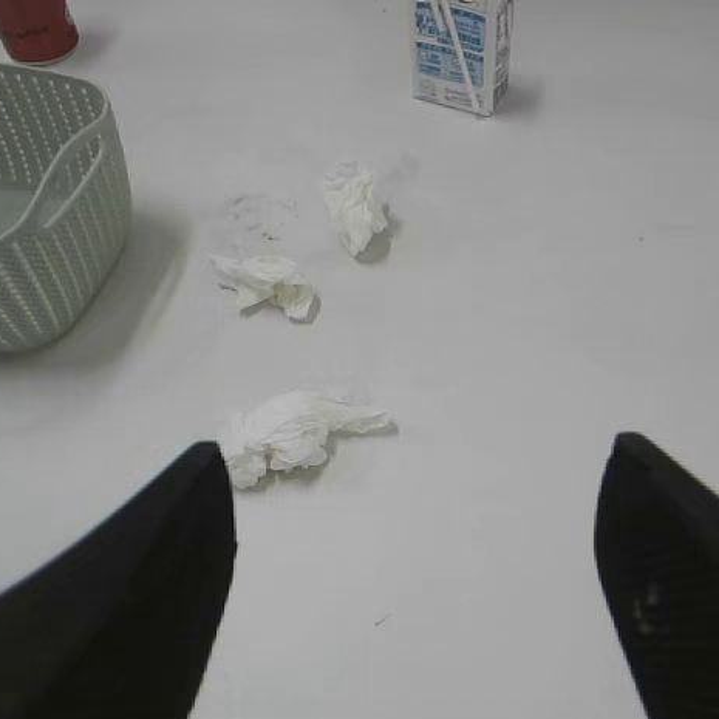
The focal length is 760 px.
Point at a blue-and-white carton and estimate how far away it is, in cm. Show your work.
Position in the image: (470, 53)
Edges: (413, 58), (509, 58)
Apparent span = 509 − 413 = 96 px
Real span ≈ 6.6 cm
Distance = focal length × real span / apparent span = 760 × 6.6 / 96 = 52.2 cm
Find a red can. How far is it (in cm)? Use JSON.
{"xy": [30, 25], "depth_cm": 57.4}
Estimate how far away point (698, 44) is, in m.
0.577
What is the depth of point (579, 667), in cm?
30.5
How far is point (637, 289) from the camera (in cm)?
42.9
